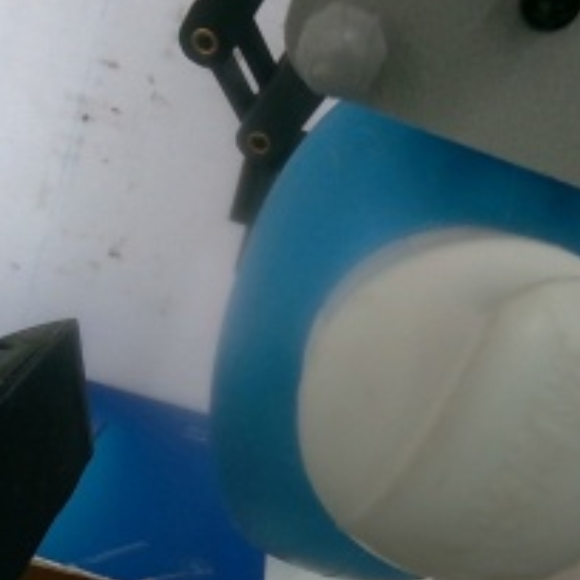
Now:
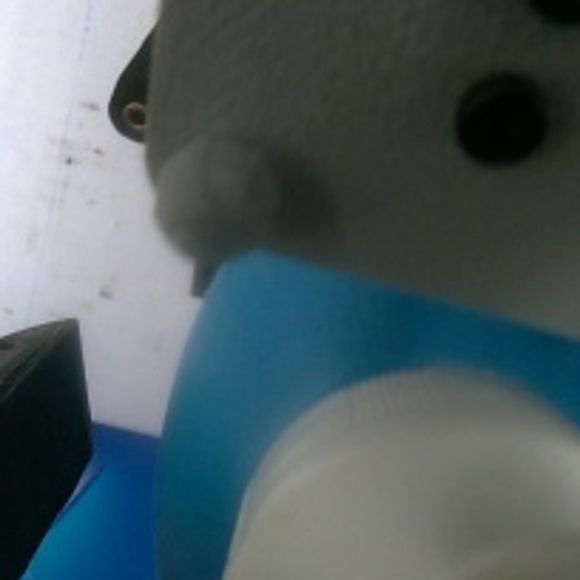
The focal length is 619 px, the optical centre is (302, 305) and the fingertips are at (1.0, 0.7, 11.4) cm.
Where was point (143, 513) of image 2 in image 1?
[149, 470]
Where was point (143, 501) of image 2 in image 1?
[149, 459]
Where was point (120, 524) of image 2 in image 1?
[127, 479]
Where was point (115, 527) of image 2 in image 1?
[122, 481]
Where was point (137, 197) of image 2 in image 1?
[154, 158]
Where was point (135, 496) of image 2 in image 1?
[140, 454]
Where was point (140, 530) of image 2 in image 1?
[147, 485]
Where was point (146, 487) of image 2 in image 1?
[151, 447]
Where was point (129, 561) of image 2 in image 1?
[135, 512]
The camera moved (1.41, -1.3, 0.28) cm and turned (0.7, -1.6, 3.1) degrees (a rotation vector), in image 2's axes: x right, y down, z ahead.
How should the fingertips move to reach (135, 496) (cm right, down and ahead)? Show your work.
Match in image 1: (140, 454)
Lens distortion: small
With the camera's turn undone = (140, 454) rotated by (-0.7, 1.6, -3.1) degrees = (166, 469)
Disparity in x = 166 - 135 = 31 px
Pixels from centre = 166 - 302 = -136 px
Depth = (focal length * move right - pixels from centre * move ahead) / disparity = (619 * 1.41 - (-136) * 0.28) / 31 = (872.79 - (-38.08)) / 31 = 910.87 / 31 = 29.4 cm
Right of the camera = (x - centre x) * depth / focal length = (135 - 302) * 29.4 / 619 = -7.9 cm
Down from the camera = (y - centre y) * depth / focal length = (496 - 305) * 29.4 / 619 = 9.1 cm
From the fingertips = (right, down, depth) - fingertips = (-7.9, 9.1, 29.4) - (1.0, 0.7, 11.4) = (-8.9, 8.4, 18.0) cm
Between the fingers? no
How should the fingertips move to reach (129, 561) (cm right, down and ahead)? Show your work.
Match in image 1: (135, 512)
Lens distortion: small
With the camera's turn undone = (135, 512) rotated by (-0.7, 1.6, -3.1) degrees = (164, 527)
Disparity in x = 164 - 129 = 35 px
Pixels from centre = 164 - 302 = -138 px
Depth = (focal length * move right - pixels from centre * move ahead) / disparity = (619 * 1.41 - (-138) * 0.28) / 35 = (872.79 - (-38.64)) / 35 = 911.43 / 35 = 26.0 cm
Right of the camera = (x - centre x) * depth / focal length = (129 - 302) * 26.0 / 619 = -7.3 cm
Down from the camera = (y - centre y) * depth / focal length = (561 - 305) * 26.0 / 619 = 10.8 cm
From the fingertips = (right, down, depth) - fingertips = (-7.3, 10.8, 26.0) - (1.0, 0.7, 11.4) = (-8.3, 10.1, 14.6) cm
Between the fingers? no
